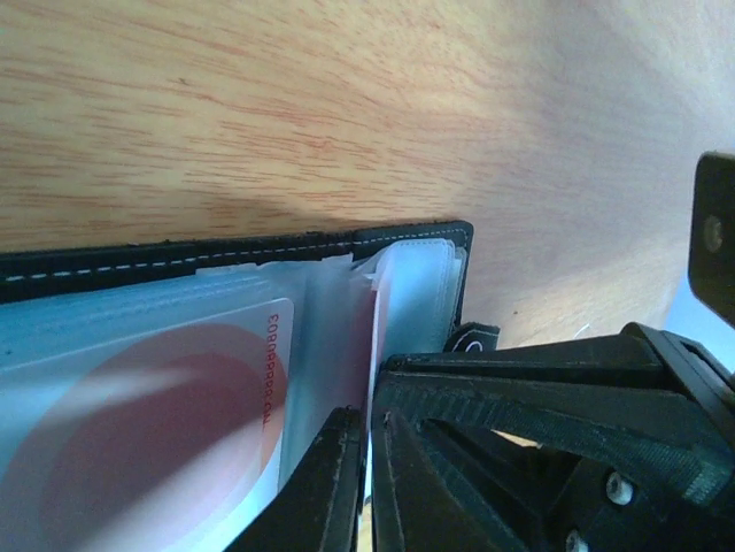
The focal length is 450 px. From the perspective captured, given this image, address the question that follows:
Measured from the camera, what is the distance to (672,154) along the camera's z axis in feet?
1.093

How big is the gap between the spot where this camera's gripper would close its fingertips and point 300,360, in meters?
0.025

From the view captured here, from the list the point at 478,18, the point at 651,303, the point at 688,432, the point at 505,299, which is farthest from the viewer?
the point at 651,303

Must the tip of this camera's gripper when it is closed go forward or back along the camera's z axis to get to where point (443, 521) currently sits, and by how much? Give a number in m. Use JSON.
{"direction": "back", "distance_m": 0.042}

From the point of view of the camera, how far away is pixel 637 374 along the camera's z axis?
12.4cm

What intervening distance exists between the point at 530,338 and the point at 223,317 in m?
0.194

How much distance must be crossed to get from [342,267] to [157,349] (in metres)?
0.049

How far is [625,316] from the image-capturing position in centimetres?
40.0

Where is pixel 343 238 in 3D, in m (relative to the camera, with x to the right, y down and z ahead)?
(-0.005, -0.009, 0.114)

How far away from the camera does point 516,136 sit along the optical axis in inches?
6.38

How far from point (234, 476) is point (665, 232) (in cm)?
43.7

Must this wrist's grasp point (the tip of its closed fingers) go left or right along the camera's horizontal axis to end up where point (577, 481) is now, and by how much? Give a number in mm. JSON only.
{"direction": "right", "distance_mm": 56}

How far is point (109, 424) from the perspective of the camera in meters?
0.073

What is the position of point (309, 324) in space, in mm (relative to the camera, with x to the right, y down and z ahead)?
(-13, 13, 109)

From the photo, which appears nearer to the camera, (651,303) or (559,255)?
(559,255)

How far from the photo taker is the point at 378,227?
0.407 ft

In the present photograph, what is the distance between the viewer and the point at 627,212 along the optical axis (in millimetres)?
295

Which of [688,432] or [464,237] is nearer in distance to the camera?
[688,432]

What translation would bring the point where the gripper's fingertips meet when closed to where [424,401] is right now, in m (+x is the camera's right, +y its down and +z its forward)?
(0.015, 0.001, 0.024)

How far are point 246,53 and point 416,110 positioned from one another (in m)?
0.052

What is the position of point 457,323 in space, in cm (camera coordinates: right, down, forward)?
(3.5, 1.9, 16.7)

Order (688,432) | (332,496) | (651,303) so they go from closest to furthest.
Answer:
(332,496) < (688,432) < (651,303)

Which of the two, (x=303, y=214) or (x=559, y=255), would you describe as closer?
(x=303, y=214)

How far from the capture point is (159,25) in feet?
0.235

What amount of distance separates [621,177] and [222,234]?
256 mm

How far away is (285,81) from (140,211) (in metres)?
0.038

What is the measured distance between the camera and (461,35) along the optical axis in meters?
0.124
